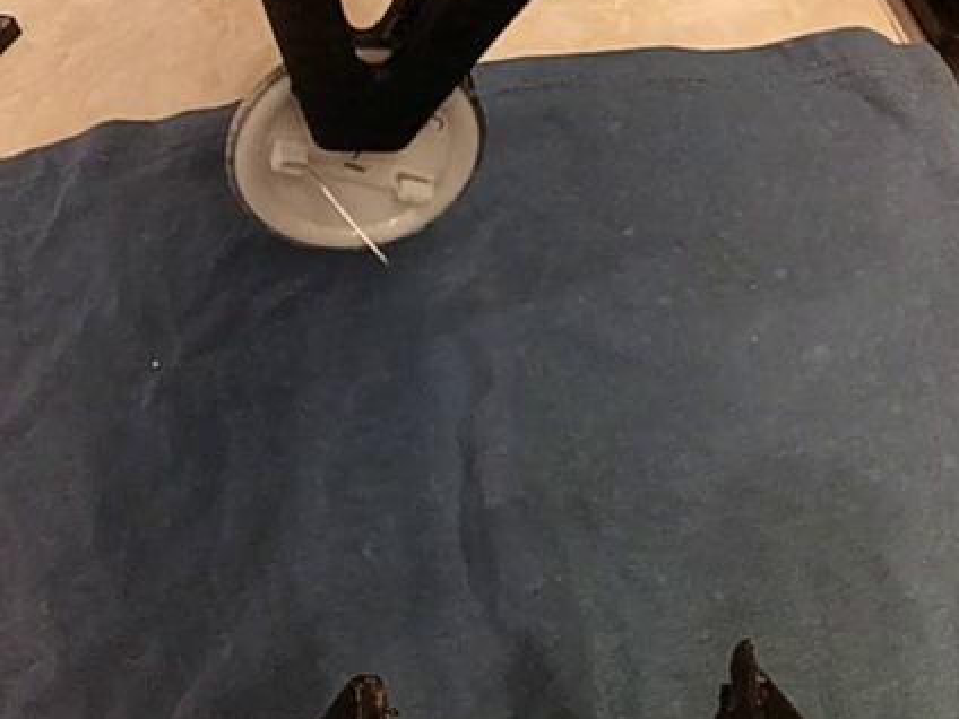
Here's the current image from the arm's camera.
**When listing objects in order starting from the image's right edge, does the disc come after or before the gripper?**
after

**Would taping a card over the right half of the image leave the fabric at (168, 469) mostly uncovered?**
yes

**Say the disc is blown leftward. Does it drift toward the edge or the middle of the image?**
the edge

